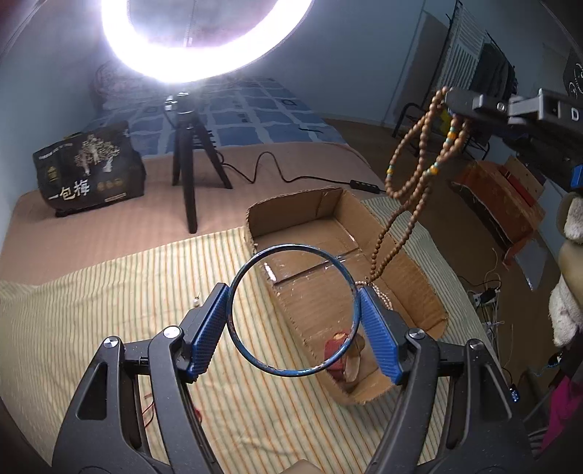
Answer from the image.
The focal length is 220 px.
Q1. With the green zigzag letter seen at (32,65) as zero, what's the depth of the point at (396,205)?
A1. not in this picture

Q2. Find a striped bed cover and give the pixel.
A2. (109,299)

